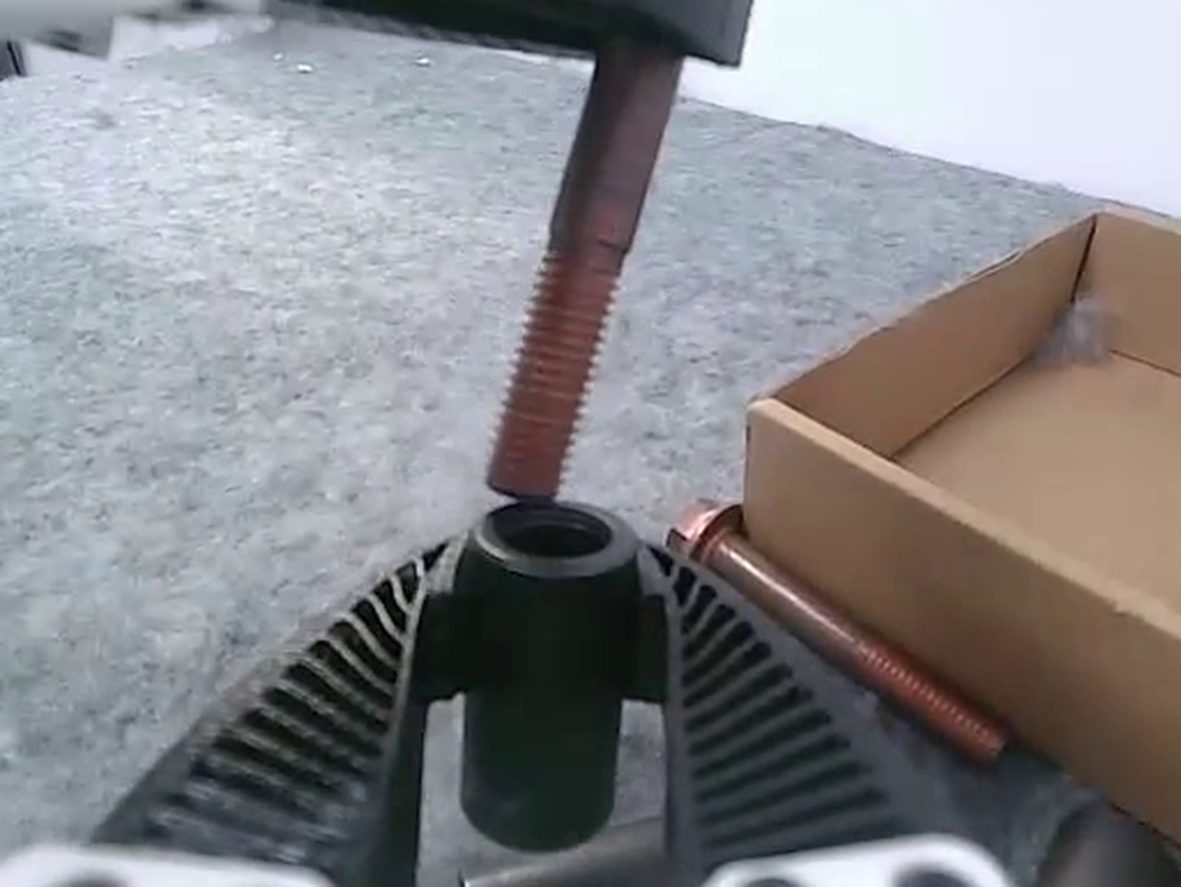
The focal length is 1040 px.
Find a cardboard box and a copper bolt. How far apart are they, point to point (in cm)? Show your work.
Cardboard box: at (1073, 473), depth ≈ 25.5 cm
Copper bolt: at (705, 535), depth ≈ 21.5 cm
Difference across the image ≈ 9.4 cm
Depth difference = 25.5 - 21.5 = 4.0 cm
Distance = √(difference across the image² + depth difference²) = √(9.4² + 4.0²) = 10.2 cm
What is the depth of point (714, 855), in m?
0.08
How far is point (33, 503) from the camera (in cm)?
24.1
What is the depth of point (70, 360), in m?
0.30
